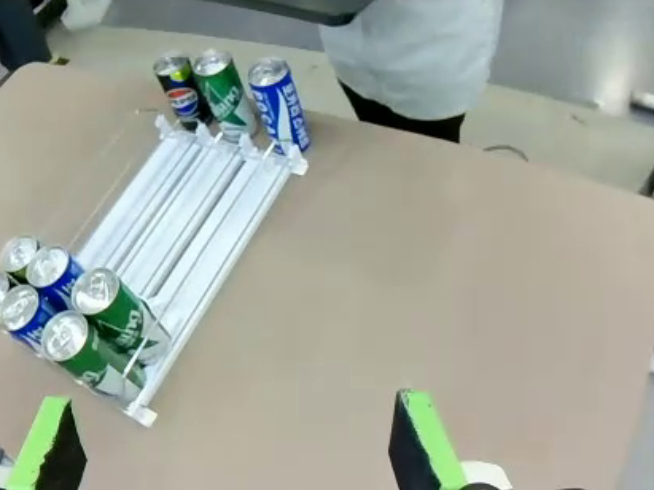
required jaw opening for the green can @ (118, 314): 5.1 cm.
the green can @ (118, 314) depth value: 54.5 cm.
